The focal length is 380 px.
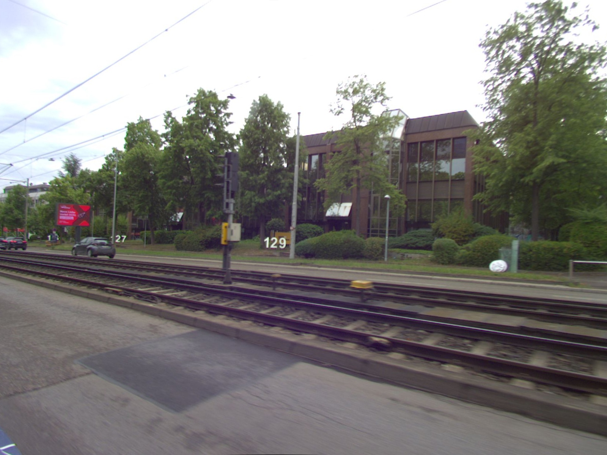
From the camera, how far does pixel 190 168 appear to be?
114 ft

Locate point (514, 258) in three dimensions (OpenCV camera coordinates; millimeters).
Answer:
(9575, 1352, 17999)

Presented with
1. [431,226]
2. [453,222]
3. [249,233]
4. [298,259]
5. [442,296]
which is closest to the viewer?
[442,296]

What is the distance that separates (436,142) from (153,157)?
88.7ft

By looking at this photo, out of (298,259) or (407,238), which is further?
(407,238)

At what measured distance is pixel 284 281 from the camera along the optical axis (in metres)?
12.5

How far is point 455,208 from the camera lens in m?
30.1

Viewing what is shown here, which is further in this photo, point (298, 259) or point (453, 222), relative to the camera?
point (453, 222)

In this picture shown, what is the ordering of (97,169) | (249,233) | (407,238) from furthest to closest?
(249,233)
(97,169)
(407,238)

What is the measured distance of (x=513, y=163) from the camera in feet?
67.4

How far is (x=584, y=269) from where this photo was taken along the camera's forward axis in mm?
18710

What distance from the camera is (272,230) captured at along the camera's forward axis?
38301 millimetres

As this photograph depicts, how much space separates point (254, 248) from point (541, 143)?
22455 mm

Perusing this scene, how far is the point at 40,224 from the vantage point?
49.9 m

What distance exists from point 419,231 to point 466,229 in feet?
14.0

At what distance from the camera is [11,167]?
29.5 m

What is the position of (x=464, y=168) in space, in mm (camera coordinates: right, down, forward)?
(12300, -4403, 30051)

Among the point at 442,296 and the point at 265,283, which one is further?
the point at 265,283

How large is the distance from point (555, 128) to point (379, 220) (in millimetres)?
13188

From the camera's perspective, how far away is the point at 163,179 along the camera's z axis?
124ft

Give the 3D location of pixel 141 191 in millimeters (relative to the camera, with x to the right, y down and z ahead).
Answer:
(-17551, -3781, 39840)

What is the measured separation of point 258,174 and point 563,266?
22.3m

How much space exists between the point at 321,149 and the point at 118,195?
2688 centimetres
